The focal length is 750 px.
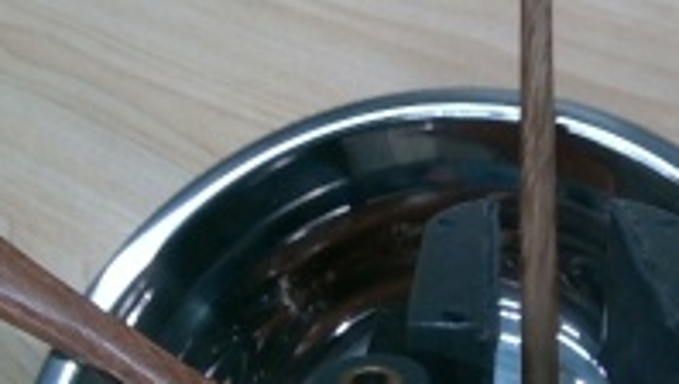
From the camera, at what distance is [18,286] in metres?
0.14

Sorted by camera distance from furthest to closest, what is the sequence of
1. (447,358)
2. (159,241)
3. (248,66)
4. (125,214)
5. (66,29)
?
(66,29), (248,66), (125,214), (159,241), (447,358)

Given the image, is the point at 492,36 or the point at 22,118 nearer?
the point at 492,36

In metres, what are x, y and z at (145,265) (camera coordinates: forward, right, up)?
(0.146, -0.034, -0.014)

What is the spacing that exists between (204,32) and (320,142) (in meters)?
0.12

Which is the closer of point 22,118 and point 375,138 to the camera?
point 375,138

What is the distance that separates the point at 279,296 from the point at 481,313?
0.294 feet

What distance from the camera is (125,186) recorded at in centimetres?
22.6

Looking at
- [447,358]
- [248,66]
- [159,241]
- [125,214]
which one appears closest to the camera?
[447,358]

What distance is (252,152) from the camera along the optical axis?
15.4 cm

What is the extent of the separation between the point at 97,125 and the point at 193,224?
105 millimetres

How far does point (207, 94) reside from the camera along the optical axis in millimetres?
239

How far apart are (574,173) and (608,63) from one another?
3.38 inches

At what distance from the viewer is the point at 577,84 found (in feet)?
0.68

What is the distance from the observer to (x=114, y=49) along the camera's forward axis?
26.0cm

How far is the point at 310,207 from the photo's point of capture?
15.7 cm

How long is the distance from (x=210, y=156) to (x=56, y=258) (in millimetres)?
48

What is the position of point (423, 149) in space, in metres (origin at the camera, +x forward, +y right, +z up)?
(0.152, 0.018, 0.009)

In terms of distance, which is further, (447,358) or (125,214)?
(125,214)

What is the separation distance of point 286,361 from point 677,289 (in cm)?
10.4

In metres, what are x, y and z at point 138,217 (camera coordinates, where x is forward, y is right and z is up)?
(0.218, -0.053, -0.007)

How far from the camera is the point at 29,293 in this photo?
0.14 meters

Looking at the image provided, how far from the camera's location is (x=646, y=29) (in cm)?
21.4
